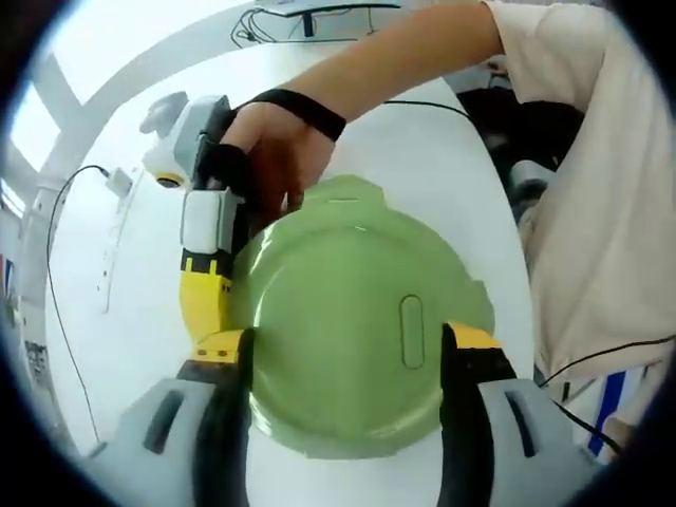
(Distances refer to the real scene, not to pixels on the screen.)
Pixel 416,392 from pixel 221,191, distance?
Roughly 156 mm.
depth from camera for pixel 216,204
Close to 102 mm.
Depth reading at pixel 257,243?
Looks like 126 mm.
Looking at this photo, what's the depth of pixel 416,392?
That's 102 mm.
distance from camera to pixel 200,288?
I'd say 102 mm.
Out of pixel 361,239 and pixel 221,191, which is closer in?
Looks like pixel 221,191.
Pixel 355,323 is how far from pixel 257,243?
It's about 73 mm.
